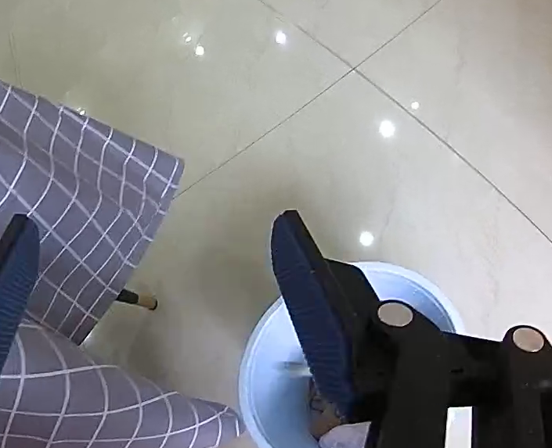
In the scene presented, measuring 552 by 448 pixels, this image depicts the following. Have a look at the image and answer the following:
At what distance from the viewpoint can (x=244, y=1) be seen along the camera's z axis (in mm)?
1284

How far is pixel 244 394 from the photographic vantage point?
1.706 feet

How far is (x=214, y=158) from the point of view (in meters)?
1.04

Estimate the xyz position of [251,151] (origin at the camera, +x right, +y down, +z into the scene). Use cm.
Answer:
(-5.1, -15.4, 101.9)

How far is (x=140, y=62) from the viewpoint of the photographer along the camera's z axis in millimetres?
1304

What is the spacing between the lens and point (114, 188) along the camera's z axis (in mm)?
507

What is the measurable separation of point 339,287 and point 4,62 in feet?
6.41

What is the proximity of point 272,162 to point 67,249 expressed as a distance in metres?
0.60

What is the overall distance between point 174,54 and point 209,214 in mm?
556

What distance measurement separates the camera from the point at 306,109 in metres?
1.03

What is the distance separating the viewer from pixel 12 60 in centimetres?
159.2

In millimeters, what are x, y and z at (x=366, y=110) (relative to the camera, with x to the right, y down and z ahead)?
(190, -224, 973)

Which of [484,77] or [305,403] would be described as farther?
[484,77]

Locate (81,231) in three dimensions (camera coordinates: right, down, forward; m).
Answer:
(-0.190, 0.012, 0.454)

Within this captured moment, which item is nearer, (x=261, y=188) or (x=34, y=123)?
(x=34, y=123)

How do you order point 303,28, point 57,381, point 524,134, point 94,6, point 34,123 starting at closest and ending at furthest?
point 57,381, point 34,123, point 524,134, point 303,28, point 94,6

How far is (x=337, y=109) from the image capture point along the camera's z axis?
1001 mm

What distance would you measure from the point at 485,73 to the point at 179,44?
837mm

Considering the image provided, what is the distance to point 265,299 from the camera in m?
0.85

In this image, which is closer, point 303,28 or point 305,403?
point 305,403

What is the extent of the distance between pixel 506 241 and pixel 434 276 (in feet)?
0.44

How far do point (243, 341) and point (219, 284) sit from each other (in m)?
0.12

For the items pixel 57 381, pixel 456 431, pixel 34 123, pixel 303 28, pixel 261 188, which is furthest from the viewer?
pixel 303 28
